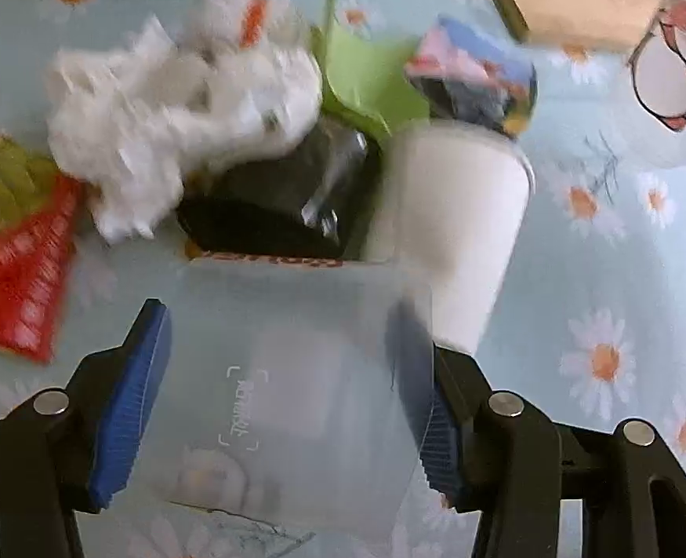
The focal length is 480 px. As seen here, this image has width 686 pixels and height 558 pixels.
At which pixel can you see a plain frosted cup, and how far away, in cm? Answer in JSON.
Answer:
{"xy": [299, 385], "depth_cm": 9.9}

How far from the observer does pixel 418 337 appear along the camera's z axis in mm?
106

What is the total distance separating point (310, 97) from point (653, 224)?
0.258 m

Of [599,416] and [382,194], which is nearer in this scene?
[382,194]

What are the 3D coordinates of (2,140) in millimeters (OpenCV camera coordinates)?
(-176, -66, 198)

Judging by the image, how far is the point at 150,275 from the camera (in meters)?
0.221

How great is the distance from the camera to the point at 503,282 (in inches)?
9.96

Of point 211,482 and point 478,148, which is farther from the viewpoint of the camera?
point 478,148

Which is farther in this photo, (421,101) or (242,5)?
(421,101)

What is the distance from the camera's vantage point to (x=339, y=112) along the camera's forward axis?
21.5cm

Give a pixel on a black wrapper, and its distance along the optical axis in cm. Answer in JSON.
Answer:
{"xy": [277, 196], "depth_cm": 18.7}

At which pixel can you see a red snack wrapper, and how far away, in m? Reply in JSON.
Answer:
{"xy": [1, 282], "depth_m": 0.191}

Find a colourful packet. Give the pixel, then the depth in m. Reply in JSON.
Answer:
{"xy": [472, 80], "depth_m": 0.240}

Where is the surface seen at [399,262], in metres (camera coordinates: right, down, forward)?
(0.023, -0.006, 0.199)

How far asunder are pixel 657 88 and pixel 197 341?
0.205 m

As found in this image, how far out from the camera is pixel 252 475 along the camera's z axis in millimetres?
94

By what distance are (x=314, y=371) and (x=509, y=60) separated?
240 millimetres

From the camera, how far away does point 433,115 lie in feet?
0.772

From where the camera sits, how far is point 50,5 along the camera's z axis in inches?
9.92

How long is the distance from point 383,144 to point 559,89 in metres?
0.171

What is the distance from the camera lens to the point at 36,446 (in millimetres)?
62
